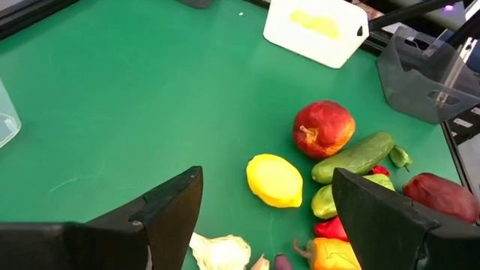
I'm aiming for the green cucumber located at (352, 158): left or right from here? Right
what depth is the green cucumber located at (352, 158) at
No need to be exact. Around 31 cm
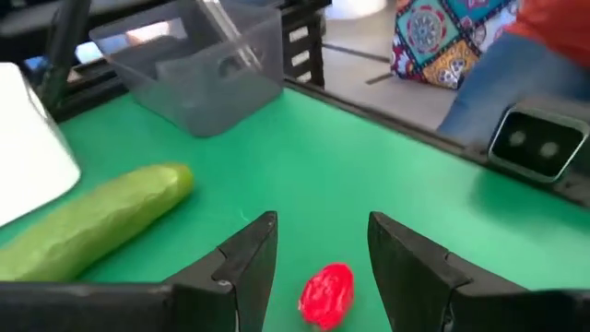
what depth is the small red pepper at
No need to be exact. Around 15 cm
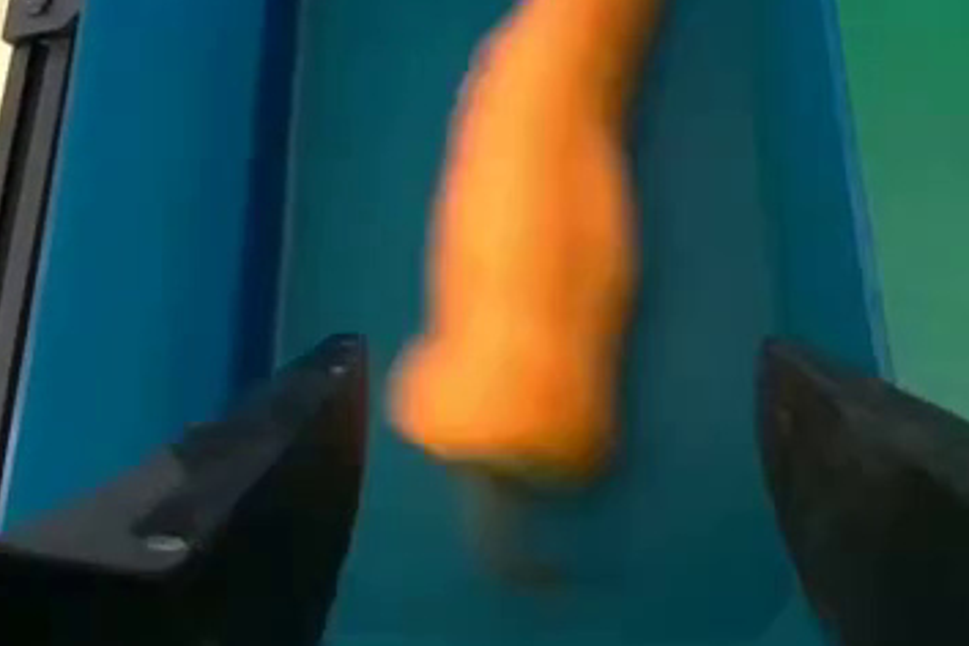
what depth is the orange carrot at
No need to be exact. Around 16 cm
